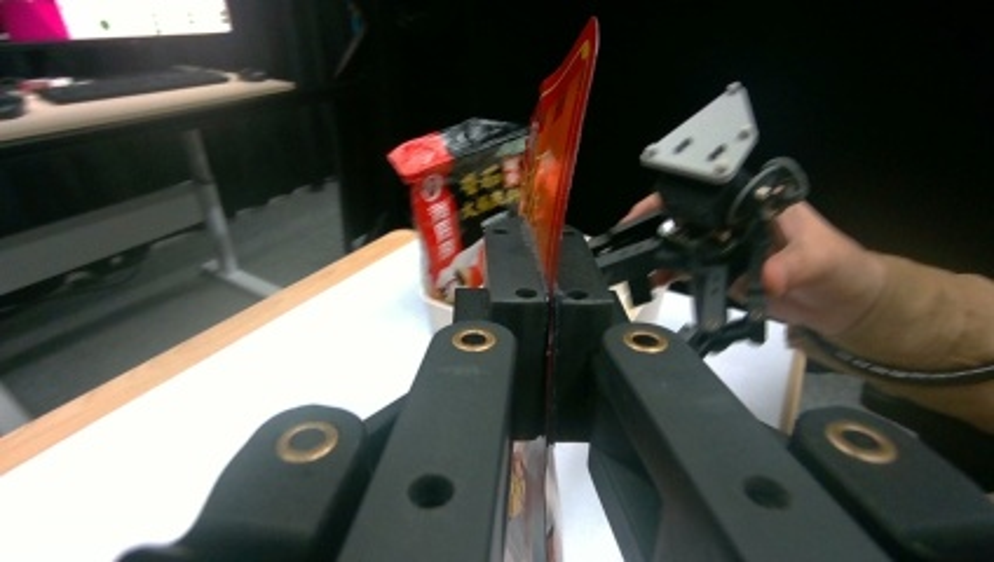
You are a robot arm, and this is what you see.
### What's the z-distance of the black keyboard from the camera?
~145.2 cm

